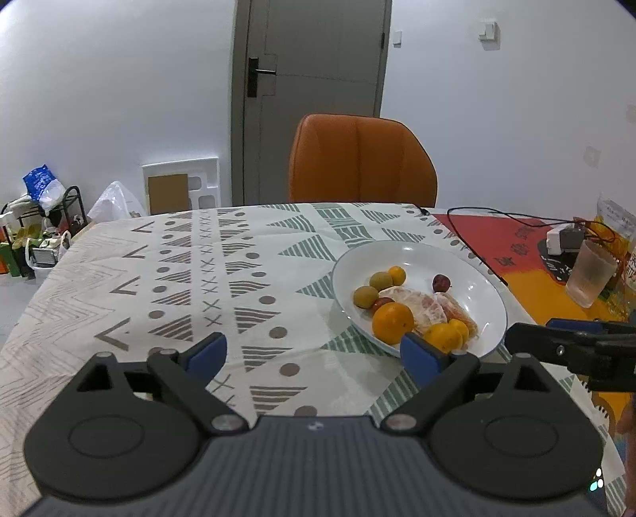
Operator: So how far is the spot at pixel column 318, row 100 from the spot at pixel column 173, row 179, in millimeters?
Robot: 940
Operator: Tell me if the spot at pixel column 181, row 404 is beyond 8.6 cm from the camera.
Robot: No
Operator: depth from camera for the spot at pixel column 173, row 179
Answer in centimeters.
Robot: 148.2
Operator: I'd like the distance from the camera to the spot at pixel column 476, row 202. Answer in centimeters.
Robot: 102.6
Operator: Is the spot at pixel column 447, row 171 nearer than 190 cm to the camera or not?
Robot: Yes
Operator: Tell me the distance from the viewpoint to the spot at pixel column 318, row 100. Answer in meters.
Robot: 1.499
